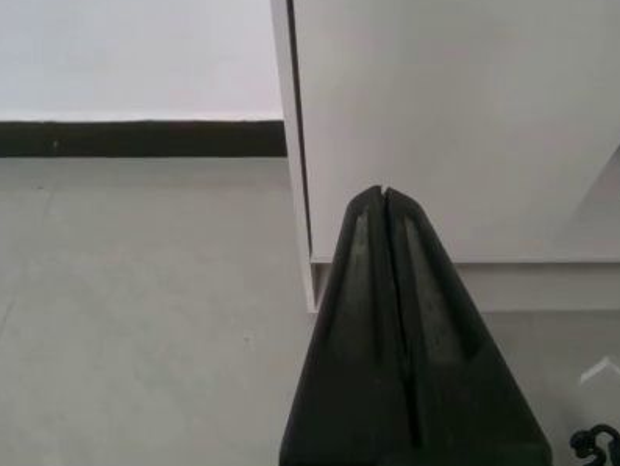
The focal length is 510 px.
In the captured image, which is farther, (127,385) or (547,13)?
(127,385)

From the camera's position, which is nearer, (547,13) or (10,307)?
(547,13)

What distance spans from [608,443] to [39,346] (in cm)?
64.1

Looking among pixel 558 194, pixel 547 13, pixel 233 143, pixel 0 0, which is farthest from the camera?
pixel 233 143

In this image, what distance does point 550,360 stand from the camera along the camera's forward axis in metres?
0.574

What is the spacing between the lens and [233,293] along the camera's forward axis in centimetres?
63.2

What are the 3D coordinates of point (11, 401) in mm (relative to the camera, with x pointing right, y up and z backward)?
(-326, -184, -573)

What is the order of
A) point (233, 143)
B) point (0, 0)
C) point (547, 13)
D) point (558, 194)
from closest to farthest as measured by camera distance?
point (547, 13)
point (558, 194)
point (0, 0)
point (233, 143)

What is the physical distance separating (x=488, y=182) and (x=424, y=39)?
14.7cm

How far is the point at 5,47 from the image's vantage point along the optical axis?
1.987 feet

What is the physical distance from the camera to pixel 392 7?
0.894ft

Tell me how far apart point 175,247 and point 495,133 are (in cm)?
44.8

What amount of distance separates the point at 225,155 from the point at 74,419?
377 mm

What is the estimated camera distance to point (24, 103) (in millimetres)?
669

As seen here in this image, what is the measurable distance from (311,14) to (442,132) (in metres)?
0.127

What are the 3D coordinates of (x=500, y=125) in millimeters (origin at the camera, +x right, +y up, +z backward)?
(132, 74, -344)

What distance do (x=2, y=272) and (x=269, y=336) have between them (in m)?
0.348

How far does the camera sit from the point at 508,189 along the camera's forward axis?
40.1cm

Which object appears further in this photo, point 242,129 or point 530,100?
point 242,129

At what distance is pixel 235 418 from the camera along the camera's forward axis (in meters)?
0.555

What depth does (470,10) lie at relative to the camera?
10.75 inches

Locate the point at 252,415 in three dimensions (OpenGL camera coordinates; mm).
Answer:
(-63, -197, -557)

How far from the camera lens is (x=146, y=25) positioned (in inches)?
22.65
